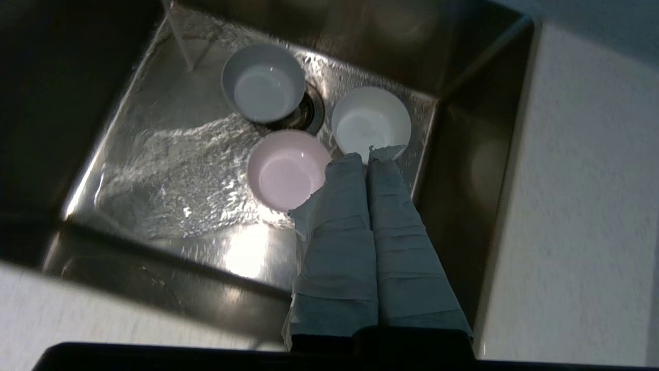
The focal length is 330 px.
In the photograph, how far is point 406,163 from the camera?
1.758 feet

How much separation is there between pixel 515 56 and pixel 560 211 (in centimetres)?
18.5

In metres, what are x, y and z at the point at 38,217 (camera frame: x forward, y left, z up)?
(0.425, 0.380, -0.040)

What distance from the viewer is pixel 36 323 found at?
9.12 inches

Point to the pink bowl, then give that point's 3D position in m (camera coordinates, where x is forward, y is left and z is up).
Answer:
(287, 170), at (0.503, 0.068, 0.025)

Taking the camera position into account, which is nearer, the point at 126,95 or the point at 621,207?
the point at 621,207

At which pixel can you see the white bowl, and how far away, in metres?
(371,122), 0.535 metres

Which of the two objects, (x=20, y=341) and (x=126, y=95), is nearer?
(x=20, y=341)

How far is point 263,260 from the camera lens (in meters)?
0.475

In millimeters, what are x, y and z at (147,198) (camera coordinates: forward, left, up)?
(474, 265, -17)

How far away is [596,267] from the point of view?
308 millimetres

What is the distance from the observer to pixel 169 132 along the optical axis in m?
0.496

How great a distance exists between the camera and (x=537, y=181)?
0.319 metres

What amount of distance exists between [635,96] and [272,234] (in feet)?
1.522

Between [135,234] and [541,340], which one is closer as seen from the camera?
[541,340]

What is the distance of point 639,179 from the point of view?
33.4cm

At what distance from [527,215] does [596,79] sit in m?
0.180

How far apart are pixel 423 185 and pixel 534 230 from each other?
221 mm

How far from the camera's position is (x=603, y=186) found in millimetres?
327
